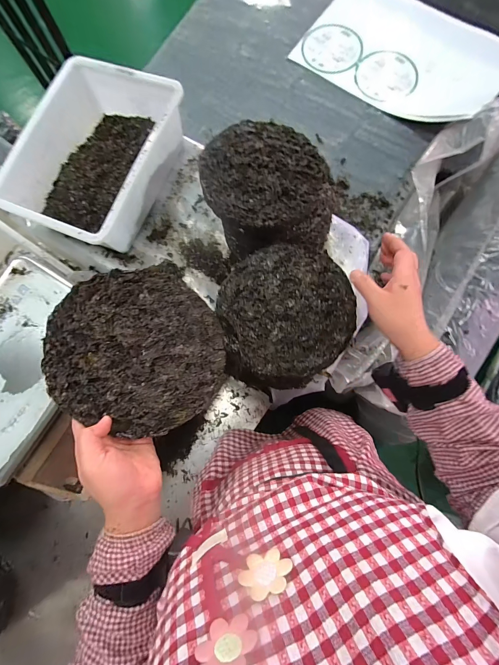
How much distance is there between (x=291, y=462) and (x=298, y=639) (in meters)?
0.24

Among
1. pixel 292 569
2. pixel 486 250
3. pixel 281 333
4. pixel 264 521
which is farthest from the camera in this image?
pixel 486 250

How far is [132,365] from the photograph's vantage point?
338 millimetres

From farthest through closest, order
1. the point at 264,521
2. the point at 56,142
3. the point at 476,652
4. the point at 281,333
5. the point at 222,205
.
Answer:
1. the point at 56,142
2. the point at 222,205
3. the point at 281,333
4. the point at 264,521
5. the point at 476,652

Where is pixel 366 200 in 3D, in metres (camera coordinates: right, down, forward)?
(0.284, -0.316, 0.721)

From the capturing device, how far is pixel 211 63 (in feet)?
2.77

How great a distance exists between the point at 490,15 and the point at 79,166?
3.562 ft

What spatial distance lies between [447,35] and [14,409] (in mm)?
1336

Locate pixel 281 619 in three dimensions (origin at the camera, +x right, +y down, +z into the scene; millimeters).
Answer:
(22, 198, 188)

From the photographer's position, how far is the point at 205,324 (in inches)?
14.73

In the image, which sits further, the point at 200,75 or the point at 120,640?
the point at 200,75

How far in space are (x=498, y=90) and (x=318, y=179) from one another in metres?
0.68

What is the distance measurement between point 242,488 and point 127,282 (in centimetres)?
31.2

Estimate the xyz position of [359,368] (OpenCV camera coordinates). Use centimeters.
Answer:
(23.3, 7.8, 60.7)

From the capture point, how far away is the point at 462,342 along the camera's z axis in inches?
22.83

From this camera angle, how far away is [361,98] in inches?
30.67

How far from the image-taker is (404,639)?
0.513 ft

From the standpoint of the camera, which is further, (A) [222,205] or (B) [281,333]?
(A) [222,205]

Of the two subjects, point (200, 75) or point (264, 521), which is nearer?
point (264, 521)

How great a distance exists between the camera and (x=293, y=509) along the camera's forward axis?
26.9 cm

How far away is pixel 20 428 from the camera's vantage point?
45.4cm

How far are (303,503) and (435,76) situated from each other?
108.8 cm

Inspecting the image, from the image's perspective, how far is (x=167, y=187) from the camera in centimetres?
67.4
